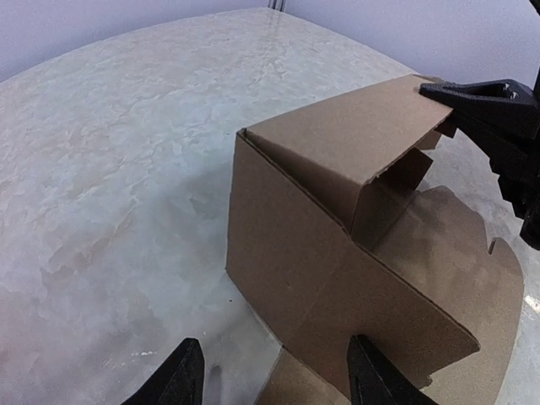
Next: the spot at (302, 185) or the spot at (130, 380), which is closer to the camera?

The spot at (302, 185)

Next: the spot at (489, 147) or the spot at (286, 246), which is closer to the camera?

The spot at (286, 246)

Next: the spot at (135, 291) or the spot at (90, 345), which is closer to the camera?

The spot at (90, 345)

Give the 3D distance separating the spot at (286, 246) and the spot at (130, 380).

104 millimetres

Tell me if the spot at (386, 98) is nearer to the camera than 200 millimetres.

Yes

Q: distance between the spot at (386, 98) and the spot at (90, 345)?

197 millimetres

